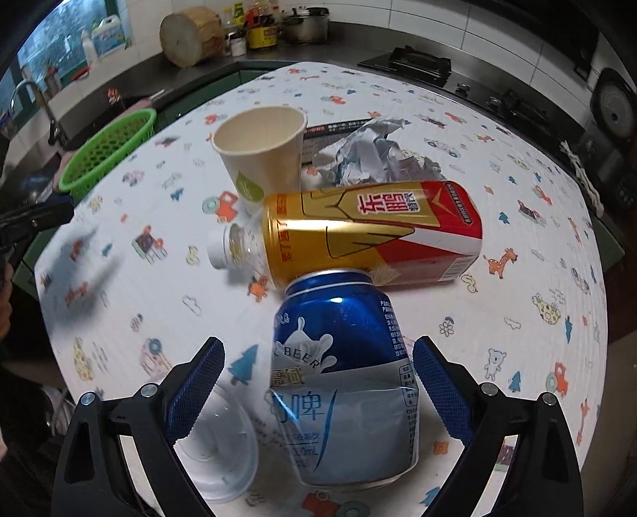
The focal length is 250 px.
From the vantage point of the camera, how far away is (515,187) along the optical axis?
25.8 cm

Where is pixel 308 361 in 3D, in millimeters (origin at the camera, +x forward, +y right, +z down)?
(107, -5, 47)

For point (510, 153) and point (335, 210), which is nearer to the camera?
point (335, 210)

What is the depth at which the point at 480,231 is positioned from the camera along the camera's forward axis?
13.3 cm

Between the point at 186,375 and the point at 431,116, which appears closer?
the point at 186,375

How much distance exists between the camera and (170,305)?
0.172 metres

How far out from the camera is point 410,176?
0.621 ft

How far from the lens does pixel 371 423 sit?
0.285 feet

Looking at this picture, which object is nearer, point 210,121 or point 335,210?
point 335,210

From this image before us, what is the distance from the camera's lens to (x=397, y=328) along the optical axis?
0.115 m

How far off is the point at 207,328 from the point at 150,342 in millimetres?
55

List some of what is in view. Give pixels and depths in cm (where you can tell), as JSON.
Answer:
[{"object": "upright paper cup", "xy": [261, 158], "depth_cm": 14.3}, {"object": "clear plastic lid", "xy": [217, 451]}, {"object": "gas stove", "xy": [409, 63]}, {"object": "cartoon-print tablecloth", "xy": [518, 199], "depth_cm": 24.5}, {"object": "flat black box", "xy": [337, 127], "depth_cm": 22.3}]

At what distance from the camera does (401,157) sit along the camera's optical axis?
183mm

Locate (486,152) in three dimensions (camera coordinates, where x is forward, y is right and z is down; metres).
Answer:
(0.300, 0.266, -0.173)

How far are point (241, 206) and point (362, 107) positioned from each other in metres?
0.275

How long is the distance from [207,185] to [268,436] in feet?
0.803

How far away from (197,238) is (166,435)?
0.185 metres

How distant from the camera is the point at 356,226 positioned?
5.21 inches
